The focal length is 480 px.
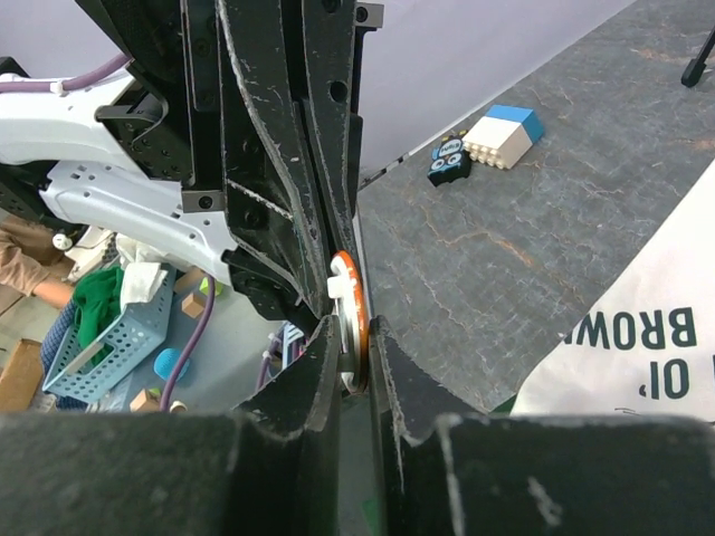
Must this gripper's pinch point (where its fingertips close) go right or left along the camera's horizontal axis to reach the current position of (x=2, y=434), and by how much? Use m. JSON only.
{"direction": "left", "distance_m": 0.024}

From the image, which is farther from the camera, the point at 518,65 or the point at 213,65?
the point at 518,65

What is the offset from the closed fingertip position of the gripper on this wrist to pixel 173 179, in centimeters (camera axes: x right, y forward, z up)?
(-12.2, 17.2, 7.6)

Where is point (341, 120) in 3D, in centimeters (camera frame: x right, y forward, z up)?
(-0.6, 17.6, 5.4)

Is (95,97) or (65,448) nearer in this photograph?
(65,448)

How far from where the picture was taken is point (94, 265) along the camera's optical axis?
1125mm

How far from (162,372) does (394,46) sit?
0.546 metres

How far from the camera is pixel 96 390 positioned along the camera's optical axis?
79.8 cm

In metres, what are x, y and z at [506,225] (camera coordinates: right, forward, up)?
(0.148, 0.476, 0.042)

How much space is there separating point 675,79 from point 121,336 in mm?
783

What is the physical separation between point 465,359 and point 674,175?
0.745 feet

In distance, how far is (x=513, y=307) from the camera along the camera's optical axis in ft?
1.349

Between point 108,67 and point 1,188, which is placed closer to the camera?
point 108,67

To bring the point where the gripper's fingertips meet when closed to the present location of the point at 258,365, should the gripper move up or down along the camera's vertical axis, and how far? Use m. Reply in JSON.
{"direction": "down", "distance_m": 0.102}

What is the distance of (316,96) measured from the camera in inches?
6.86

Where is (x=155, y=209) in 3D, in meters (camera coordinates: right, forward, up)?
(-0.186, 0.448, 0.054)

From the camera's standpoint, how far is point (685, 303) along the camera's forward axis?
0.317 metres

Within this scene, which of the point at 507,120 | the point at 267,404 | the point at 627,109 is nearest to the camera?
the point at 267,404

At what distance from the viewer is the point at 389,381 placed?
92 millimetres

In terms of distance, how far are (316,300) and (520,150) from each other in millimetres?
430

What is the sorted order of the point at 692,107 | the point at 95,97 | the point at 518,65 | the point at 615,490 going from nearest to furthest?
1. the point at 615,490
2. the point at 95,97
3. the point at 692,107
4. the point at 518,65

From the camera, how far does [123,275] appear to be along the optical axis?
0.817m

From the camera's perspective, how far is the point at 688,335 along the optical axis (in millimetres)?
304

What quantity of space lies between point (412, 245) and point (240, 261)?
8.06 inches

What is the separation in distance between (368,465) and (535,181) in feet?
1.039

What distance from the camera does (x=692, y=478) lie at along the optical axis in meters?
0.031

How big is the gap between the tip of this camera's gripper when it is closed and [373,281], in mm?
404
